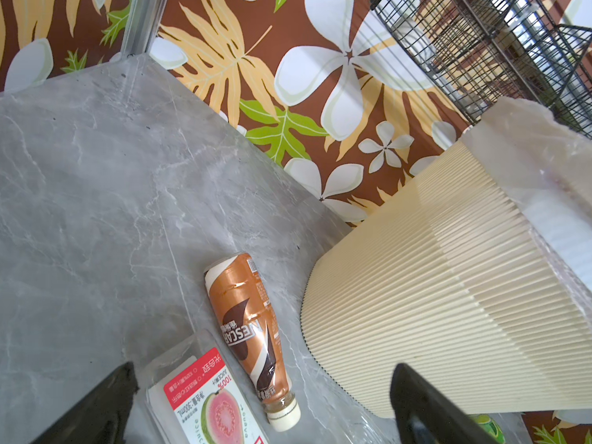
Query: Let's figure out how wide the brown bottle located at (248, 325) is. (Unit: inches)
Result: 1.9 inches
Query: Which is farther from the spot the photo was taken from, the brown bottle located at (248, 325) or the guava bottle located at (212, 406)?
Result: The brown bottle
